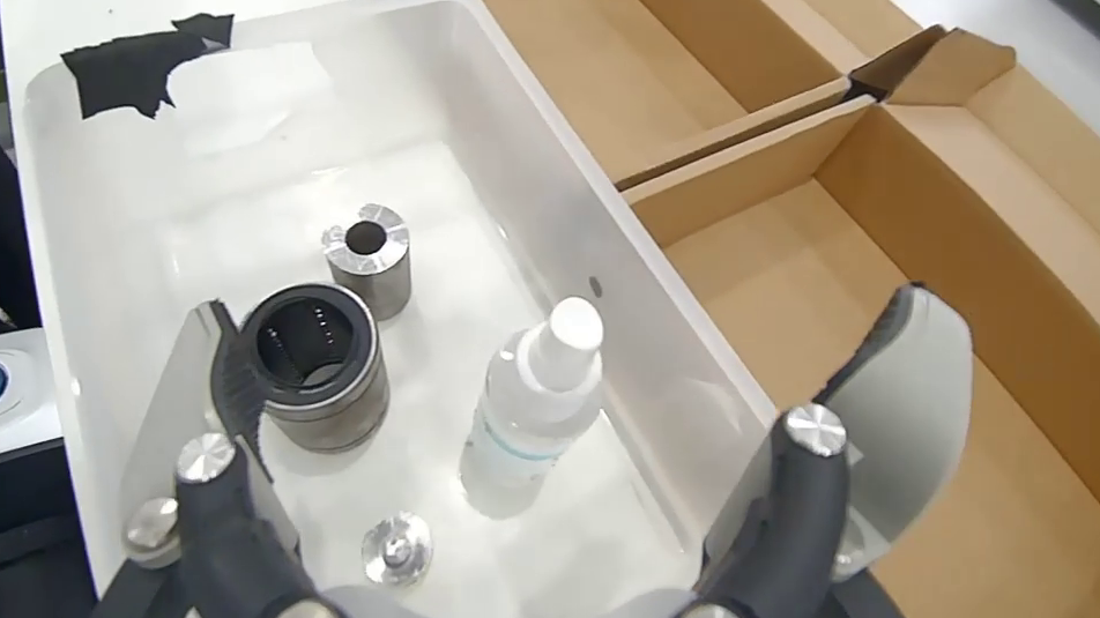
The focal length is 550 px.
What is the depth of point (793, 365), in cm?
30.0
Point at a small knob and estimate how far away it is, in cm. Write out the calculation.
Location: (396, 549)
Edges: (362, 549), (433, 549)
Apparent size = 433 - 362 = 71 px
True size ≈ 3.0 cm
Depth = focal length * true size / apparent size = 550 * 3.0 / 71 = 23.2 cm
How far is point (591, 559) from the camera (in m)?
0.243
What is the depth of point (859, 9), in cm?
50.2
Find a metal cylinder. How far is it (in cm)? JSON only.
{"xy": [369, 262], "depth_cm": 24.3}
